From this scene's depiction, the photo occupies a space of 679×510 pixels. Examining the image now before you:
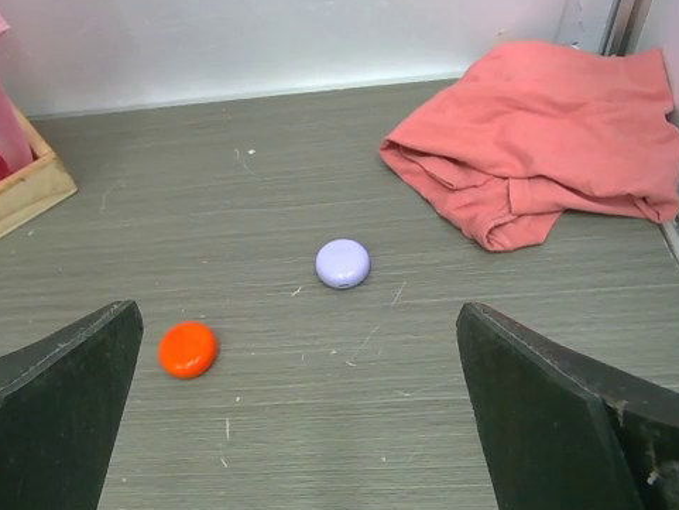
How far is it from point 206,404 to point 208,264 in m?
0.14

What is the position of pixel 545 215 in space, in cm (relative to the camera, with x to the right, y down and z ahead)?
(19.2, -3.7, 52.9)

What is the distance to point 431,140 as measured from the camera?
57.6cm

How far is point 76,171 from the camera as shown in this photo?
25.38 inches

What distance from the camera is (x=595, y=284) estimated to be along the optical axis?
48.4 cm

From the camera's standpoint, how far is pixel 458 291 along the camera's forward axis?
1.612ft

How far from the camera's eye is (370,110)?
0.66m

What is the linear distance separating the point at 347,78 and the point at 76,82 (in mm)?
360

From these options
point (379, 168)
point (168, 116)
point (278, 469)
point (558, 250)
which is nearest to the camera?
point (278, 469)

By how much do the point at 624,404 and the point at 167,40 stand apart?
706mm

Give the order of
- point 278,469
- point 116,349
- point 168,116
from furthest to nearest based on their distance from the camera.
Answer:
point 168,116
point 278,469
point 116,349

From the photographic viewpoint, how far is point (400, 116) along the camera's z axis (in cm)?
64.9

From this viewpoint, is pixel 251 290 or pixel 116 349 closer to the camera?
pixel 116 349

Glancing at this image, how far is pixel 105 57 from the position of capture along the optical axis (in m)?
0.69

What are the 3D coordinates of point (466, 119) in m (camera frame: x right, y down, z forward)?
(0.135, -0.144, 0.597)

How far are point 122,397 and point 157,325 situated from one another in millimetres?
378

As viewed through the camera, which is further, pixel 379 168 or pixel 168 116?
pixel 168 116

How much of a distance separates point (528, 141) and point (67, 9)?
55.1 cm

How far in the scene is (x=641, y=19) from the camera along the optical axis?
63.8 cm

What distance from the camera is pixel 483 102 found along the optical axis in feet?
1.99

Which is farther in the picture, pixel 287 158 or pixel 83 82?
pixel 83 82

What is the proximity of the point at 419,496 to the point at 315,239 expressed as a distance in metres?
0.25

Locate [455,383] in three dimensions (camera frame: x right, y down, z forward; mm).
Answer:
(90, 100, 439)
